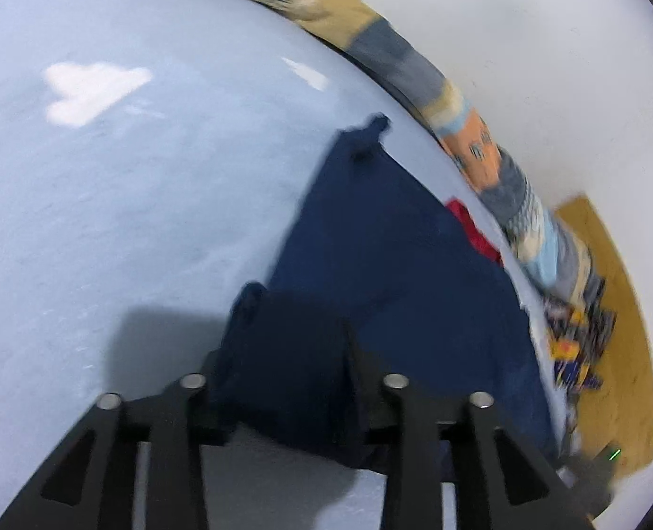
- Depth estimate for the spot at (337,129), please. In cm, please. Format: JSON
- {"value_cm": 27.5}
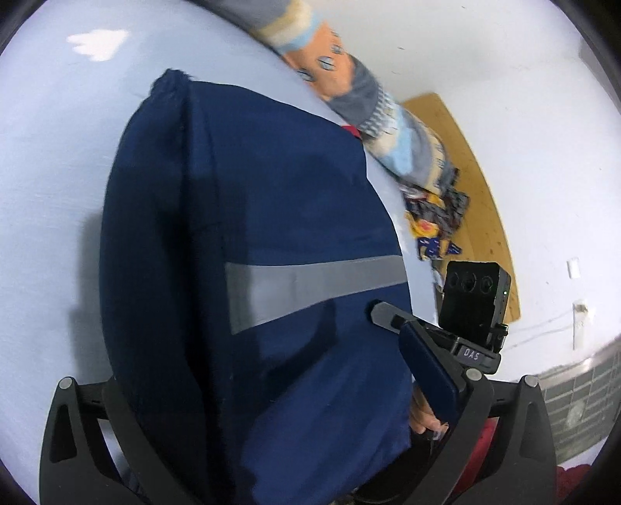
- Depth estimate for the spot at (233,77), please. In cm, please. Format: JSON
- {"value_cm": 24.4}
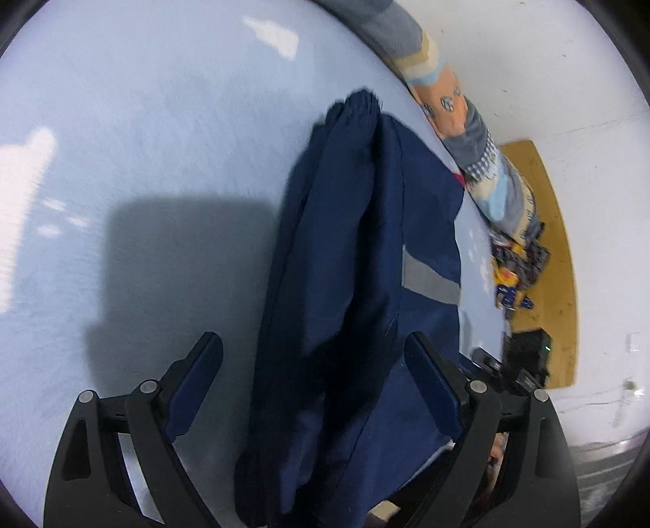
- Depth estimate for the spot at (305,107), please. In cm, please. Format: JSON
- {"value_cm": 17.9}
